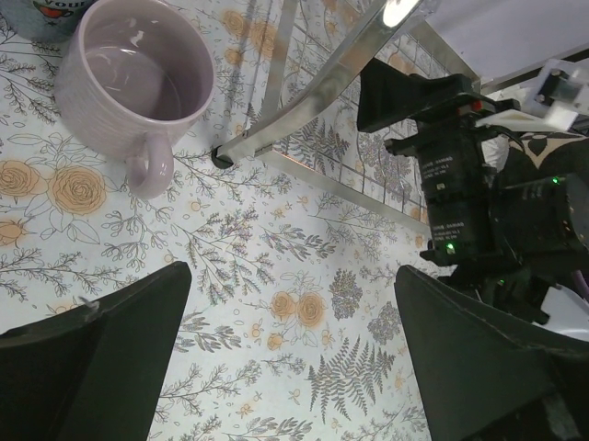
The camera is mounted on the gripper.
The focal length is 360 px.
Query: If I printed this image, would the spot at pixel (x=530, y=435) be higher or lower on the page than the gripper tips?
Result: Lower.
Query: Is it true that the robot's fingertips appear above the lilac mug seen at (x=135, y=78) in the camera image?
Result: No.
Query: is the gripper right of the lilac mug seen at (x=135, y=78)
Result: Yes.
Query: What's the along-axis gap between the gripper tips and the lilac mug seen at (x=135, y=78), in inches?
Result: 8 inches.
